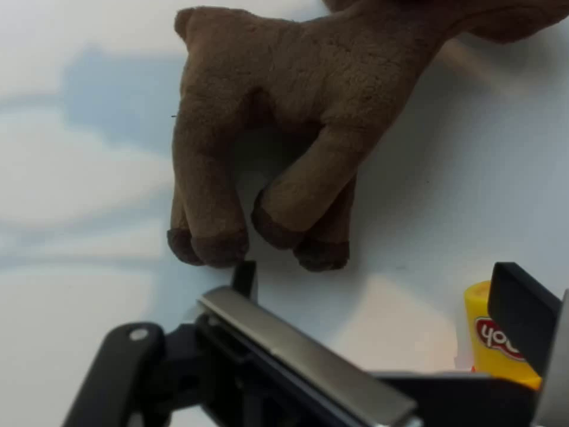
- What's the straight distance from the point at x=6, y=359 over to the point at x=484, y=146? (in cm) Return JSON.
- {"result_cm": 30.7}
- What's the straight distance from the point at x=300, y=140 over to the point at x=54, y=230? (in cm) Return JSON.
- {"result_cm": 14.8}
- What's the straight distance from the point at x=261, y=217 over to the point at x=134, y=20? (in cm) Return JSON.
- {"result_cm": 12.2}
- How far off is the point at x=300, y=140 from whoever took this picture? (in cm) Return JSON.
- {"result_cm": 23.8}
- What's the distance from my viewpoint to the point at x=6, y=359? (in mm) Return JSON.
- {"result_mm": 267}
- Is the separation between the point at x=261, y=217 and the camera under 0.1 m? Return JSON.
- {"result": false}
